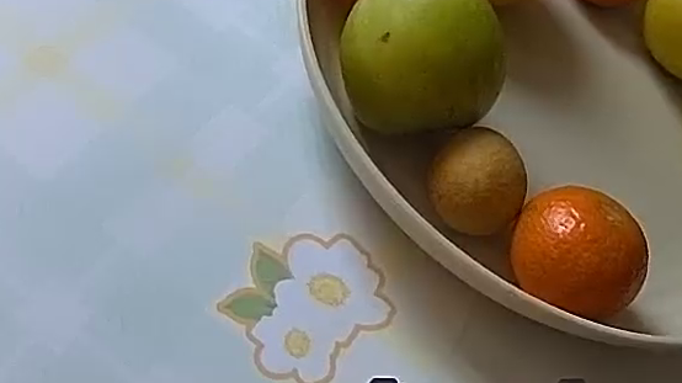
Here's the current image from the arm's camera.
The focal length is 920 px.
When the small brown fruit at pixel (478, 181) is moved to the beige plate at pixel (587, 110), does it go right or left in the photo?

Right.

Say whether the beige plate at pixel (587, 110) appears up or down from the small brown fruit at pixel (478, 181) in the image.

Up.

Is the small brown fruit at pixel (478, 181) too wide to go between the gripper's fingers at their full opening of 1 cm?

Yes.

